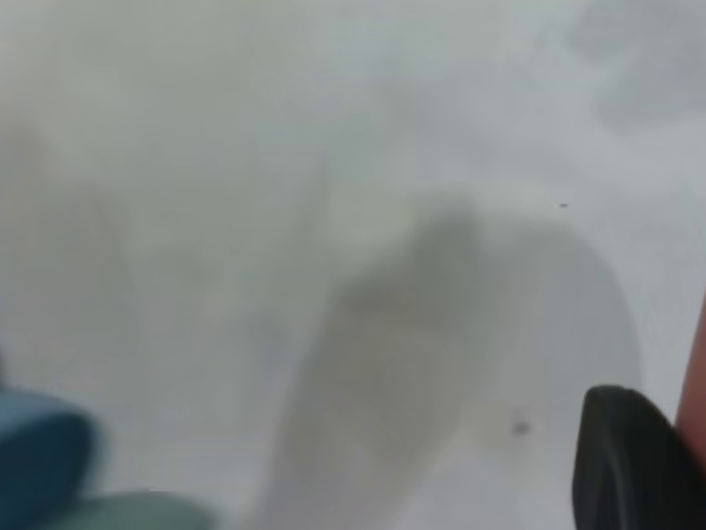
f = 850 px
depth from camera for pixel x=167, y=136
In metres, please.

0.353m, roughly.

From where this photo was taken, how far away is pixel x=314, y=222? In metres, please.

Roughly 0.358m from the viewpoint.

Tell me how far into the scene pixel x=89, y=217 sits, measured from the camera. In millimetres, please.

That's 336mm.

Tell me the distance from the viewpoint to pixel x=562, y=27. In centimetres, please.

The camera is 41.6cm from pixel x=562, y=27.

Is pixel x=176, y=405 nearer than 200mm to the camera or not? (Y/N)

N.

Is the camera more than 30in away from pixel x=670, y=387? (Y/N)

N.

